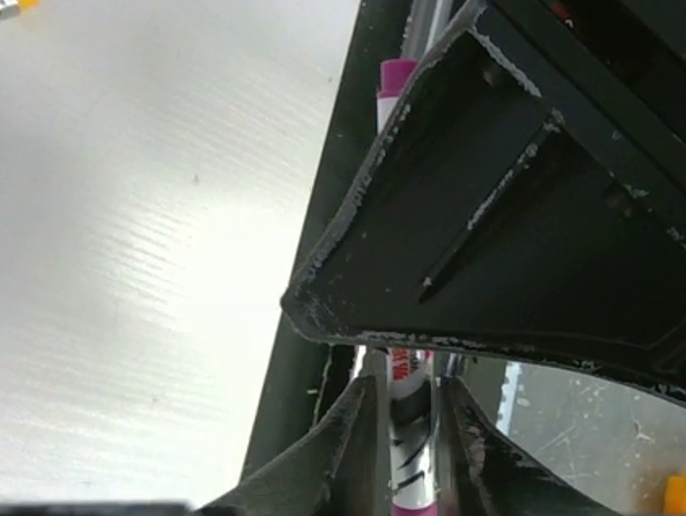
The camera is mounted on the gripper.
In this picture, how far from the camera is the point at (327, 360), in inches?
12 inches
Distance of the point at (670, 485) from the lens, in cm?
49 centimetres
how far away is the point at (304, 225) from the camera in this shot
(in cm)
28 centimetres
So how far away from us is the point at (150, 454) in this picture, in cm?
23 centimetres
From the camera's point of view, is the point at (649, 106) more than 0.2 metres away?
no
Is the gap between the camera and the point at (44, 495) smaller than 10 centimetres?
no
